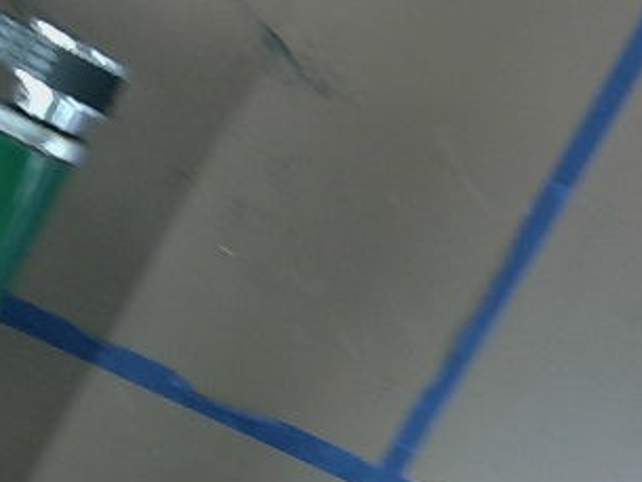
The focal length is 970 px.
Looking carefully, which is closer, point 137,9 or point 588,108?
point 137,9

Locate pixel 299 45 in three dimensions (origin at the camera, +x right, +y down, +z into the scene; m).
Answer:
(-0.007, -0.062, 0.316)

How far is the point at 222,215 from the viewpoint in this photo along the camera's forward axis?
0.321 m

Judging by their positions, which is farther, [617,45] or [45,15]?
[617,45]

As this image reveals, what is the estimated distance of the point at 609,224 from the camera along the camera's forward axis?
13.62 inches

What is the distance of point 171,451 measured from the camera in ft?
1.092

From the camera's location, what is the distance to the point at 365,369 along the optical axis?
34.0 cm

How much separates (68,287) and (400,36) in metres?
0.135

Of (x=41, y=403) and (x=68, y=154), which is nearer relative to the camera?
(x=68, y=154)

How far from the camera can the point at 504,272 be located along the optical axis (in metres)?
0.343

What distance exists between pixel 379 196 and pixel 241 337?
0.067m

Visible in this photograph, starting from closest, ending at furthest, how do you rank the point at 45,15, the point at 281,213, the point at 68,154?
the point at 68,154
the point at 45,15
the point at 281,213

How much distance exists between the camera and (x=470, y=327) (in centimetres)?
34.4

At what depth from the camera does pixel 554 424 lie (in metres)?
0.357

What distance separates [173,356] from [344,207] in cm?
7.7

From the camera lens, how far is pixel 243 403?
1.097 feet

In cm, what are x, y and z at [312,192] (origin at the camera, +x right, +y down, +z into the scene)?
(-0.3, -1.6, 32.5)

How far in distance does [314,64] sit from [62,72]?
101 millimetres

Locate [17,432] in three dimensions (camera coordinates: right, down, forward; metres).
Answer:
(-0.103, 0.065, 0.321)

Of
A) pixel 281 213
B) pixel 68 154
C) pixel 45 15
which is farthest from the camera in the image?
pixel 281 213

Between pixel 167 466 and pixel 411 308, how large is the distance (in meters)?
0.101

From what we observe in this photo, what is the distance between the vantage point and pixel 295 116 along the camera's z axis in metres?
0.319
